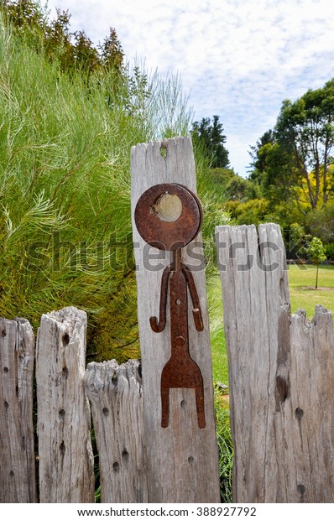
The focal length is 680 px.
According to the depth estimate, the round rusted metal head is 2.2 metres from the camera.
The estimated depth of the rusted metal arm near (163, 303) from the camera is 2.1 metres.
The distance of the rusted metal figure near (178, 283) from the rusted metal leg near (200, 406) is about 0.4 metres.
